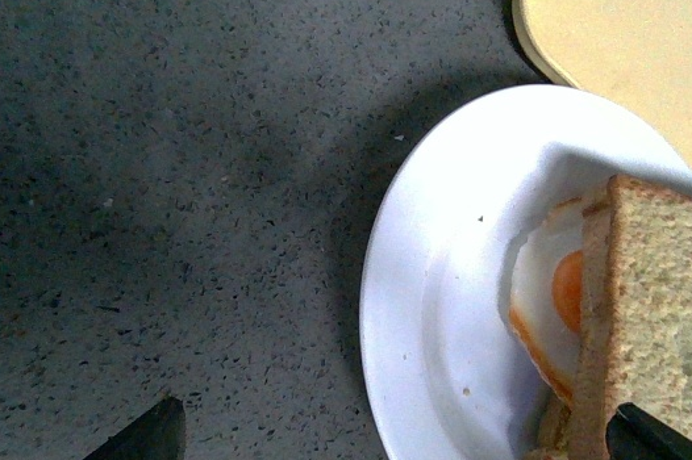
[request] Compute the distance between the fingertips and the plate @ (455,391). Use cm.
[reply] Close to 11.8 cm.
